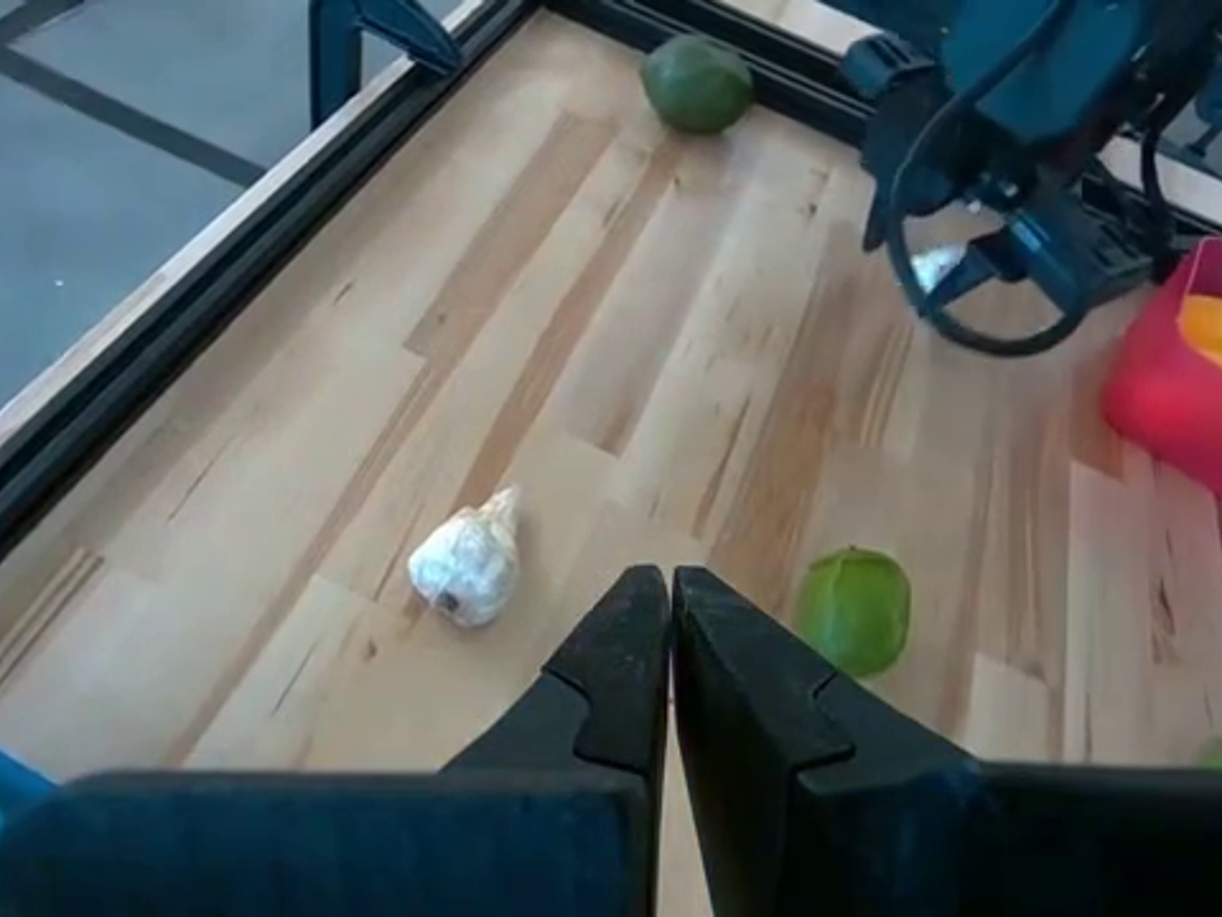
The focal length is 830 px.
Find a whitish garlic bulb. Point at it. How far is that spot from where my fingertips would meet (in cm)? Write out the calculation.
Where the fingertips would meet: at (675, 609), depth ≈ 11.0 cm
Whitish garlic bulb: at (467, 559), depth ≈ 29.4 cm
Forward = object depth - fingertip depth = 29.4 - 11.0 = 18.4 cm
Right of the fingertips ≈ -5.7 cm
Down from the fingertips ≈ 1.4 cm
Total distance = √(forward² + right² + down²) = √(18.4² + (-5.7)² + 1.4²) = 19.3 cm
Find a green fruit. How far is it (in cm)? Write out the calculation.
Position in the image: (698, 77)
Edge pixels: (660, 48), (734, 122)
Size in the image = √((734 - 660)² + (122 - 48)²) = 105 px
True size ≈ 6.4 cm
Distance = focal length · true size / size in the image = 830 · 6.4 / 105 = 50.6 cm
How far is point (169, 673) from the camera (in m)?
0.282
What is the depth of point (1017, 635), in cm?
37.5
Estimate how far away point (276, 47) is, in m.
1.874
